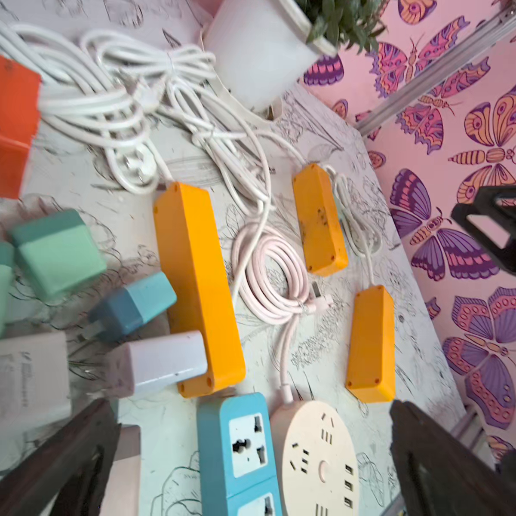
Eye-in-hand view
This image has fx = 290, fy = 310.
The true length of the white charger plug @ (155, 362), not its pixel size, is 63mm.
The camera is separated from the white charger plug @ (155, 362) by 172mm.
